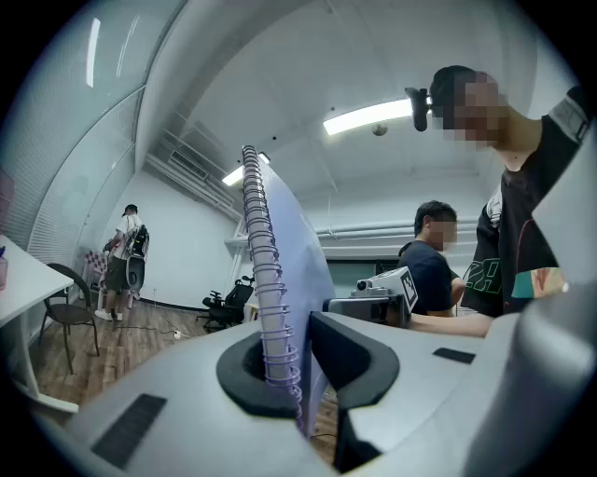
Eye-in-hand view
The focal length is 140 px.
Point (184, 182) has a depth from the camera of 2.5 meters.
Point (335, 274) lies at roughly 2.5 meters from the camera.
The nearer to the camera, of point (382, 159) and point (230, 221), is point (382, 159).
